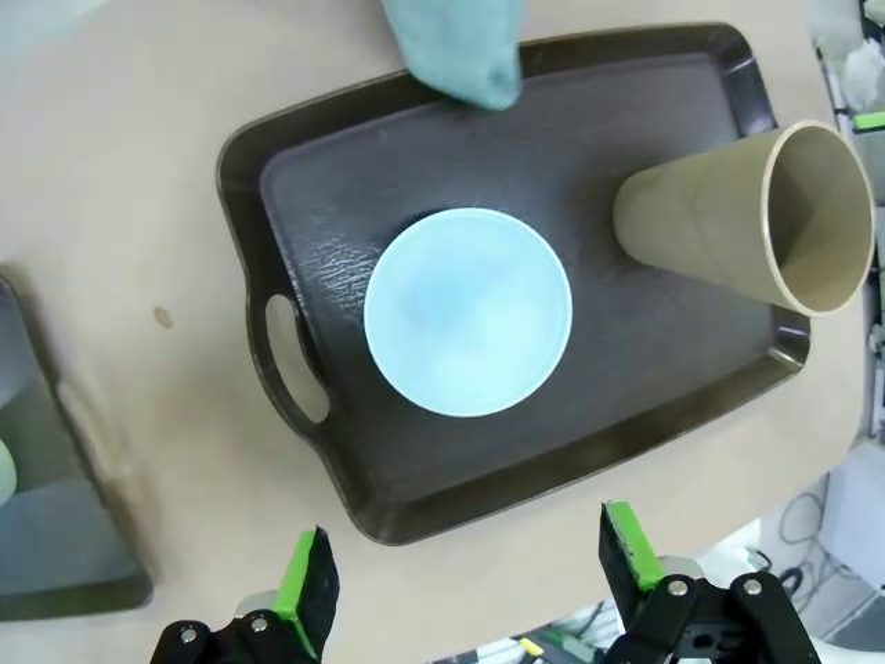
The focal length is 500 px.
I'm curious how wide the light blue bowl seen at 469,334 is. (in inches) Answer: approx. 4.7 inches
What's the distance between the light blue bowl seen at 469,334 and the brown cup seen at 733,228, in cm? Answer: approx. 15.2 centimetres
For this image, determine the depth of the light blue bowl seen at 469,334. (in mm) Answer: approx. 283 millimetres
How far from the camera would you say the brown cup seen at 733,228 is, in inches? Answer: approx. 7.6 inches
